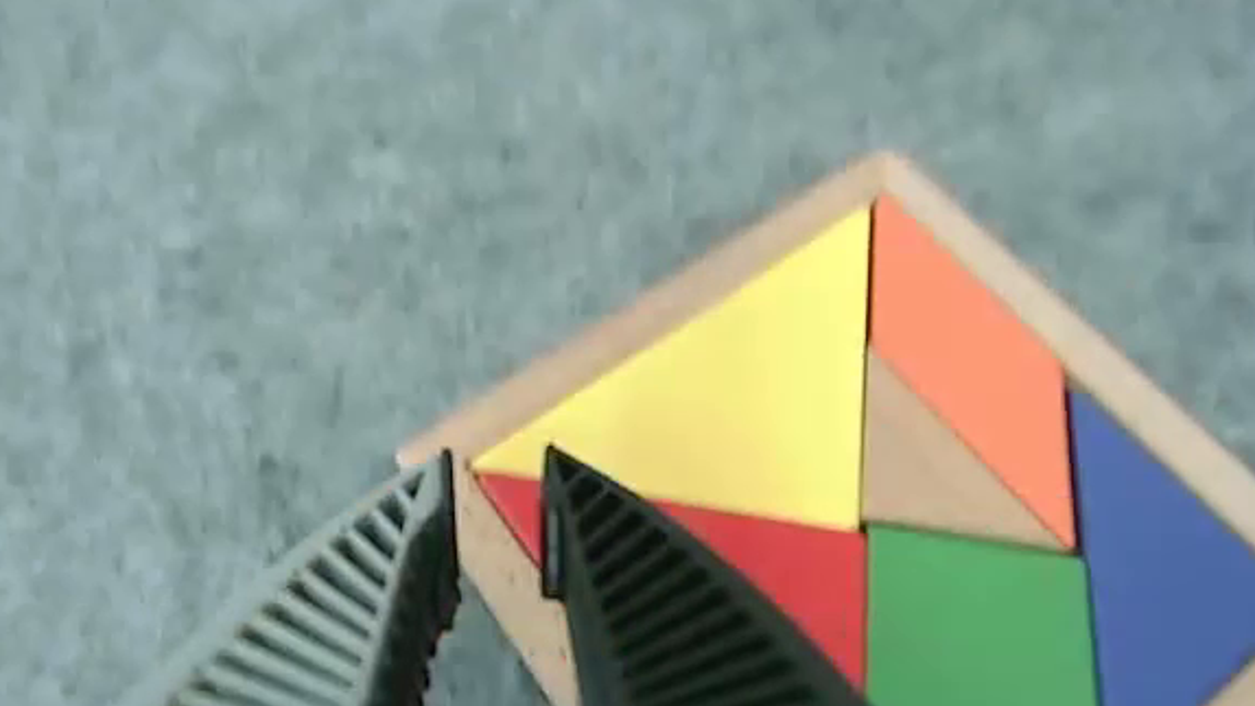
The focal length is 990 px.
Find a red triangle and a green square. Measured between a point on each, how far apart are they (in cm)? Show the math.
Red triangle: pixel (807, 567), depth ≈ 16.6 cm
Green square: pixel (982, 659), depth ≈ 16.0 cm
Difference across the image ≈ 3.0 cm
Depth difference = 16.6 - 16.0 = 0.6 cm
Total distance = sqrt(difference across the image^2 + depth difference^2) = sqrt(3.0^2 + 0.6^2) = 3.1 cm
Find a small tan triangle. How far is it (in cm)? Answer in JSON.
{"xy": [923, 479], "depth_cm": 17.4}
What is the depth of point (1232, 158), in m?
0.22
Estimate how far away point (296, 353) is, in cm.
19.3
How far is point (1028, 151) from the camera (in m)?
0.22
